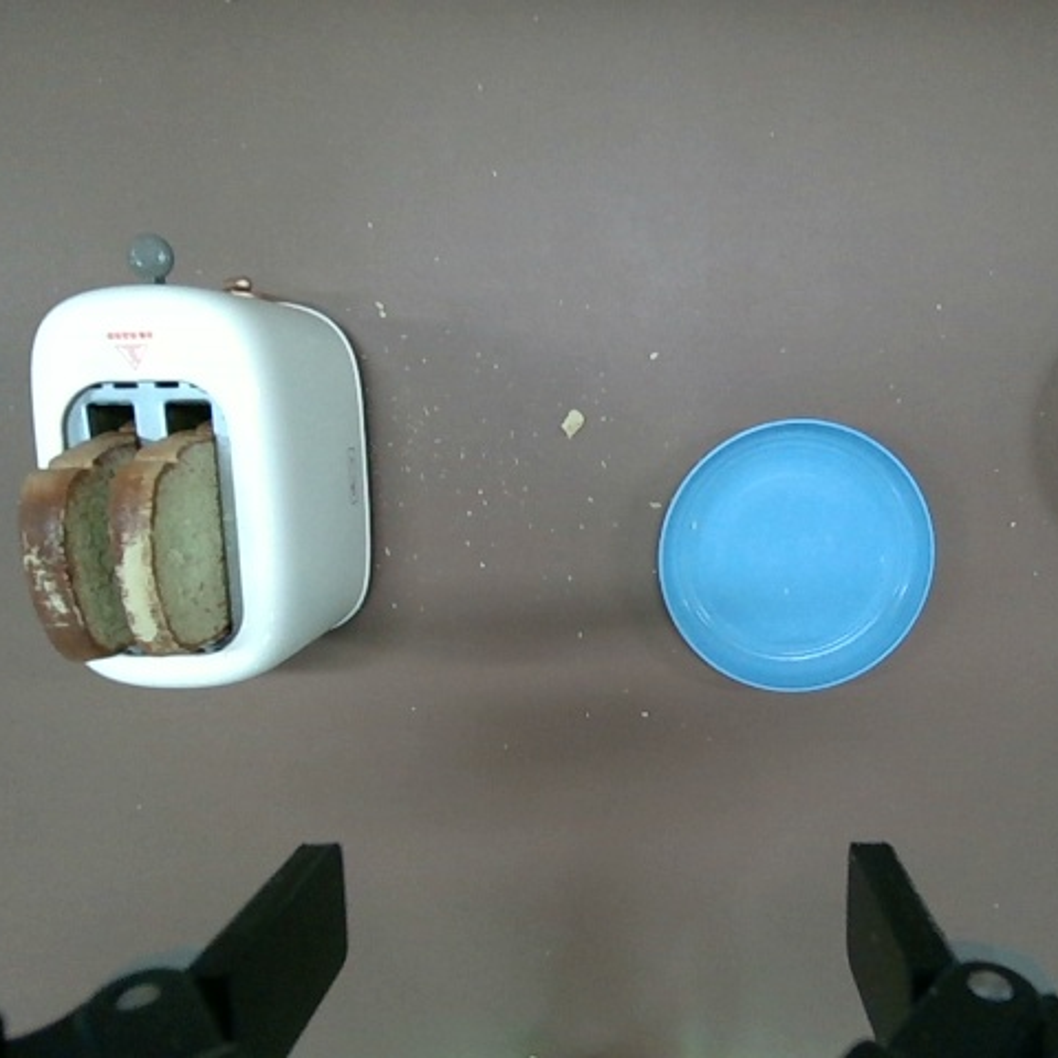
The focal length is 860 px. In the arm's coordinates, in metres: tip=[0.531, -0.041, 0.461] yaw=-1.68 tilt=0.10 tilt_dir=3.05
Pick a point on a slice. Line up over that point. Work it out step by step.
Slice: pixel (69, 563)
Where the gripper would land: (637, 502)
Error right in the picture ~ -0.262 m
Error up in the picture ~ 0.011 m, ignoring height (the point only appears below the landing spot because of the viewpoint)
Picture right, in the arm's axes = (cos(yaw), sin(yaw)) = (cos(-1.68), sin(-1.68)) = (-0.109, -0.994)
Picture up, in the arm's axes = (-sin(yaw), cos(yaw)) = (0.994, -0.109)
Move = error right * picture right + error up * picture up = -0.262 * (-0.109, -0.994) + 0.011 * (0.994, -0.109) = (0.039, 0.259) m
Target = tip + move = (0.531, -0.041) + (0.039, 0.259) = (0.570, 0.218) m
Length of the move = sqrt(0.039**2 + 0.259**2) = 0.262 m
Lined up before the move (within 0.02 m)? 0.262 >= 0.02, so no
